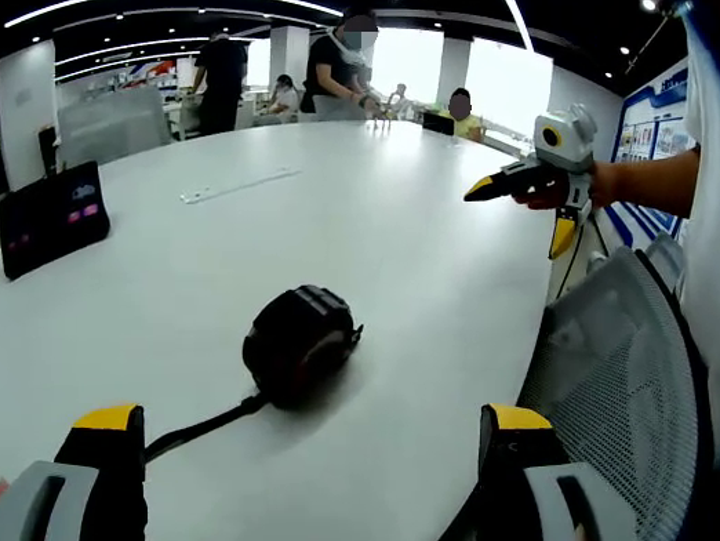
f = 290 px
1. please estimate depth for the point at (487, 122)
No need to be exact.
4.46 m
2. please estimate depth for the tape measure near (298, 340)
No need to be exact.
0.18 m
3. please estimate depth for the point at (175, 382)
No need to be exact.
0.21 m
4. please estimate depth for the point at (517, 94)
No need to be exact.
3.88 m
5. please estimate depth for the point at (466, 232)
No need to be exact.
0.53 m
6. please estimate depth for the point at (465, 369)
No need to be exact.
0.27 m
